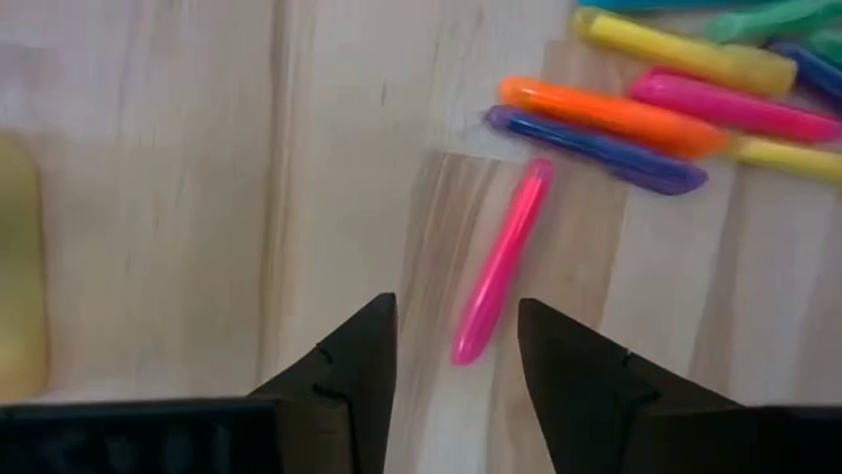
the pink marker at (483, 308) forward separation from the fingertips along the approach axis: 5.5 centimeters
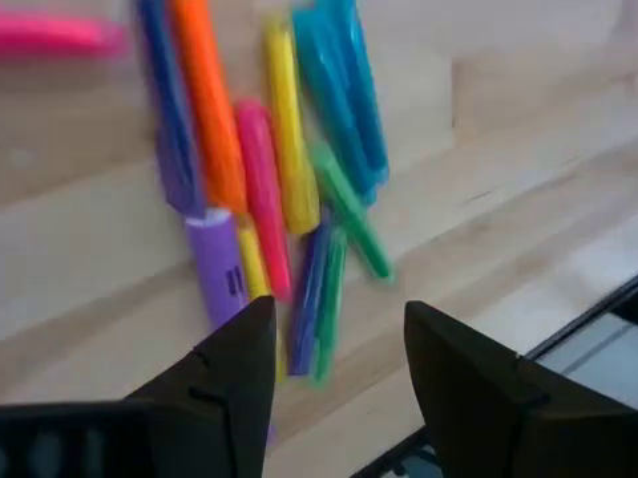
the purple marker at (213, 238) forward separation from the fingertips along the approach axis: 5.5 centimeters
